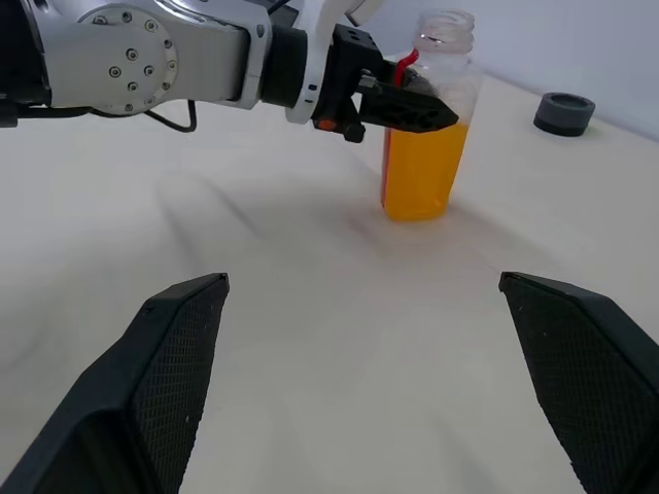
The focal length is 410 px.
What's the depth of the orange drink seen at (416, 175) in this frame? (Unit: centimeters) 32.4
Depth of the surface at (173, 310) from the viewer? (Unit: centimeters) 7.3
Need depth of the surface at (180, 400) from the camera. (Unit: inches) 2.8
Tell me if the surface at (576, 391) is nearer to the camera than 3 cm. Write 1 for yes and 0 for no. 0
